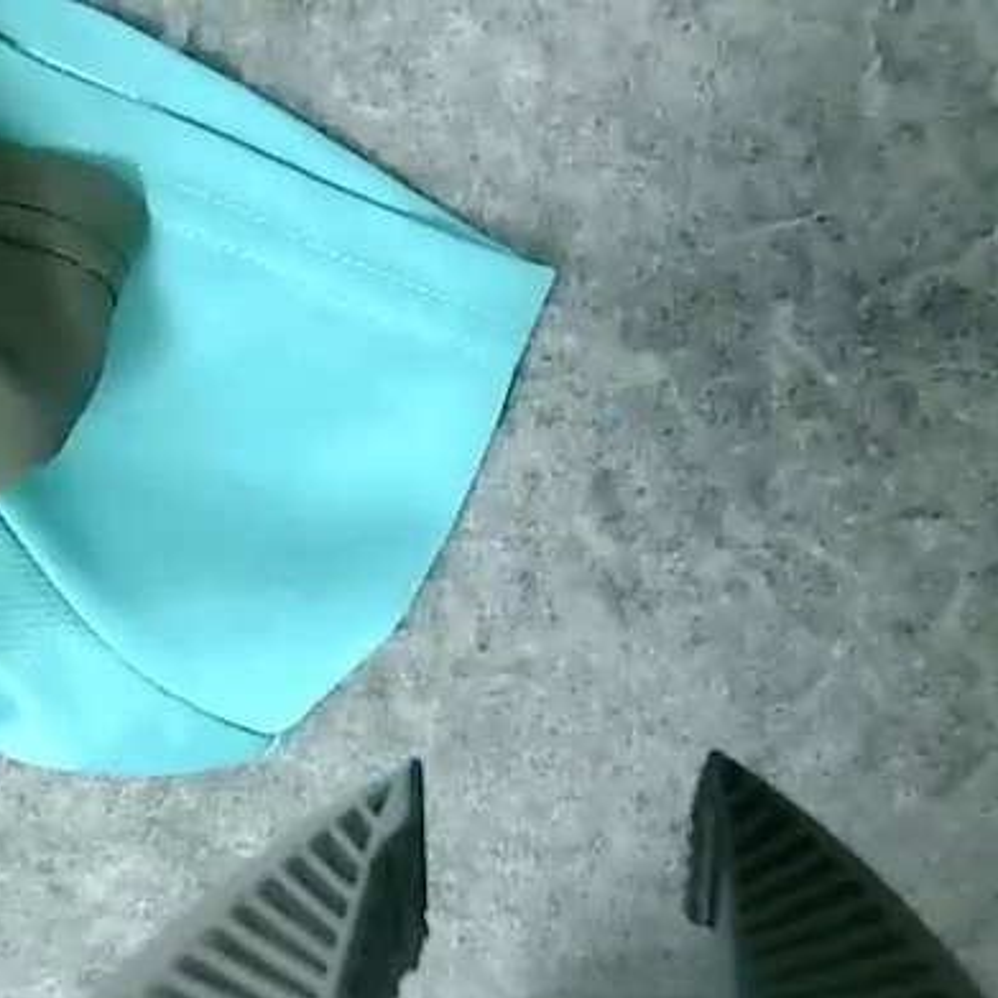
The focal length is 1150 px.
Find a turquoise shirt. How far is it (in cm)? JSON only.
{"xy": [253, 435], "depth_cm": 20.4}
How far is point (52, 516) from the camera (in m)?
0.20
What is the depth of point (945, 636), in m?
0.22
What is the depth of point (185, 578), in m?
0.20
